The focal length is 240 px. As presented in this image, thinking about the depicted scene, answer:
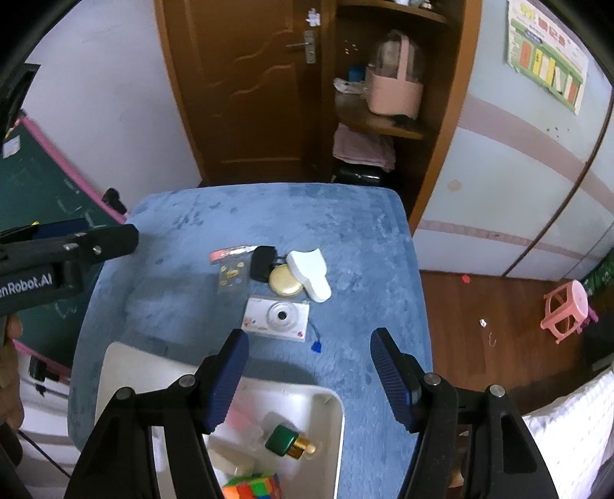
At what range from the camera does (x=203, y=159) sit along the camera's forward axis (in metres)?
1.34

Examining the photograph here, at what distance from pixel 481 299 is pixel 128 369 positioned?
4.644 ft

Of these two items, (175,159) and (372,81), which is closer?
(372,81)

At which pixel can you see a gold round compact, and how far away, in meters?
[285, 283], 0.344 meters

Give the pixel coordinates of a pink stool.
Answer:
(566,309)

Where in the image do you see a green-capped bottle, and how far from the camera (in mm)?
(286,441), 213 mm

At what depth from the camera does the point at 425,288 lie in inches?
42.51

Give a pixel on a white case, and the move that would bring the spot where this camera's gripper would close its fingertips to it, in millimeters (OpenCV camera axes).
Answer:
(310, 275), offset (-2, -31, 207)

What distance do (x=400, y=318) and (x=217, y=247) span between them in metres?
0.33

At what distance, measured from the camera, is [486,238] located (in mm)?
856

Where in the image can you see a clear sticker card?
(232, 276)

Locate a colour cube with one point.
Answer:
(253, 489)

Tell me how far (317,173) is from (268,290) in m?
1.23

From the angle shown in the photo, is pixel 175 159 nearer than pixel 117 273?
No

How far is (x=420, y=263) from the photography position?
108.2cm

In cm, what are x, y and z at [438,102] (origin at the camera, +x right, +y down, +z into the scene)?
(35.9, -47.5, 46.6)

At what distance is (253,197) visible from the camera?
1.540 ft

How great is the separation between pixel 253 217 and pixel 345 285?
0.724 feet

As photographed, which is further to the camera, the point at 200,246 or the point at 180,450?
the point at 200,246

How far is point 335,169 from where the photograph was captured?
993 mm

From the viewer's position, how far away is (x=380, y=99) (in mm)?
586

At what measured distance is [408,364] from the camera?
3.27 inches

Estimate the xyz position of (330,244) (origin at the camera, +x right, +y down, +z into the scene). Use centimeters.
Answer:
(3.3, -4.6, 39.7)
